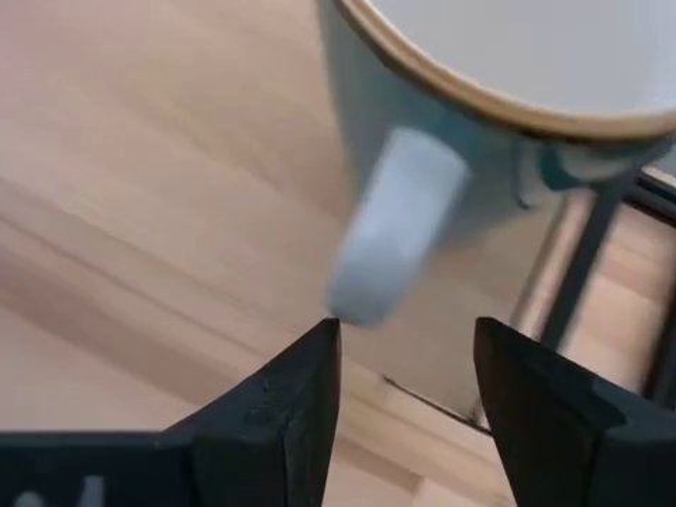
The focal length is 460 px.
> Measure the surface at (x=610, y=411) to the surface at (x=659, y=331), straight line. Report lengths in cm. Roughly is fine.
33 cm
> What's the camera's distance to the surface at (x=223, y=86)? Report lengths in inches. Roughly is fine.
8 in
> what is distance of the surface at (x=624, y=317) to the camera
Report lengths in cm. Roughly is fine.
32 cm
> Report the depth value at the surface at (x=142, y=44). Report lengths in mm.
206 mm
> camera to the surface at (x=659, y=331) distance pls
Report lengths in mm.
318 mm
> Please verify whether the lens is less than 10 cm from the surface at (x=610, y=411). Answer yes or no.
Yes
